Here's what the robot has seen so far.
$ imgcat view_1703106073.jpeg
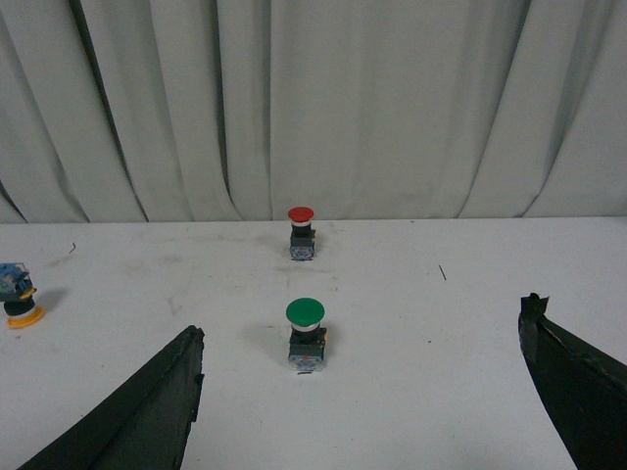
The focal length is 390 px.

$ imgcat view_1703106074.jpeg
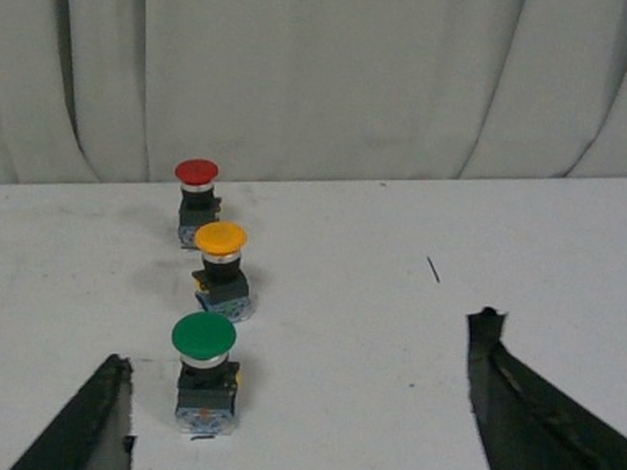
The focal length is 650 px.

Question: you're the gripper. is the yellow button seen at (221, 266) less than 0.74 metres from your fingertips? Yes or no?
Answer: yes

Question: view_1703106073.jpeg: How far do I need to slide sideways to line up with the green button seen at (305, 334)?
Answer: left by 0.017 metres

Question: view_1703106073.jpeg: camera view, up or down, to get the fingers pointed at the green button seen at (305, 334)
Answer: down

